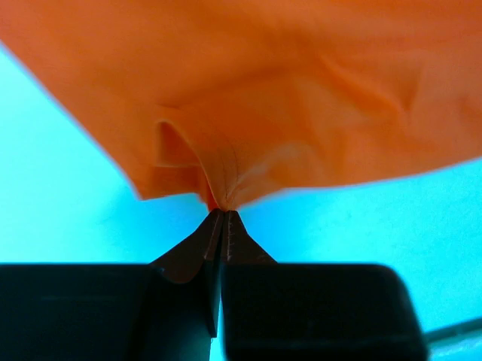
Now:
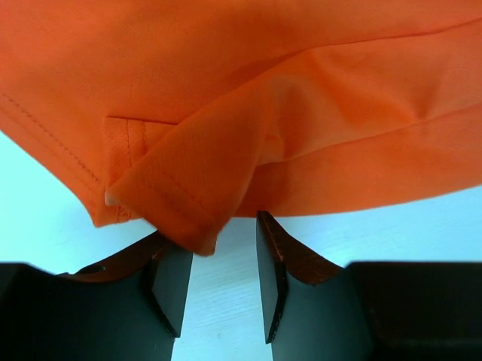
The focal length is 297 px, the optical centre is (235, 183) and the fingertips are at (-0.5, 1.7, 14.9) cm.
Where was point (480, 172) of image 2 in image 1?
[456, 154]
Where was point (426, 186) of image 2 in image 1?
[413, 166]
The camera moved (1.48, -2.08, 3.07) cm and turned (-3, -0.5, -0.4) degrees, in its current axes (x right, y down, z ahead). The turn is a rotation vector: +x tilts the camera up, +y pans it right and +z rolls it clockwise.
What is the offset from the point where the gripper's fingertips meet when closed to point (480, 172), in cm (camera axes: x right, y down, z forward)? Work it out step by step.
Same point in image 1: (456, 154)
Lens distortion: small
Corrected for the turn = (456, 154) rotated by (3, 0.5, 0.4) degrees = (462, 140)
Parallax in y = 140 - 172 = -32 px
Pixels from centre = 140 - 183 = -43 px
Depth = (focal length · move down - pixels from centre · move ahead) / parallax = (297 · (-2.08) - (-43) · 3.07) / (-32) = (-617.76 - (-132.01)) / (-32) = -485.75 / (-32) = 15.2 cm
Right of the camera ≈ 12.8 cm
Down from the camera ≈ -0.6 cm
From the fingertips = (right, down, depth) - fingertips = (12.8, -0.6, 15.2) - (-0.5, 1.7, 14.9) = (13.3, -2.3, 0.3) cm
Between the fingers? no
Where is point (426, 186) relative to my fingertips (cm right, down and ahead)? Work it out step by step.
Same point in image 1: (413, 166)
Lens distortion: small
Corrected for the turn = (413, 166) rotated by (3, 0.5, 0.4) degrees = (417, 151)
Parallax in y = 151 - 186 = -35 px
Pixels from centre = 151 - 183 = -32 px
Depth = (focal length · move down - pixels from centre · move ahead) / parallax = (297 · (-2.08) - (-32) · 3.07) / (-35) = (-617.76 - (-98.24)) / (-35) = -519.52 / (-35) = 14.8 cm
Right of the camera = (x - centre x) · depth / focal length = (426 - 235) · 14.8 / 297 = 9.5 cm
Down from the camera = (y - centre y) · depth / focal length = (186 - 183) · 14.8 / 297 = 0.1 cm
From the fingertips = (right, down, depth) - fingertips = (9.5, 0.1, 14.8) - (-0.5, 1.7, 14.9) = (10.0, -1.6, -0.1) cm
Between the fingers? no
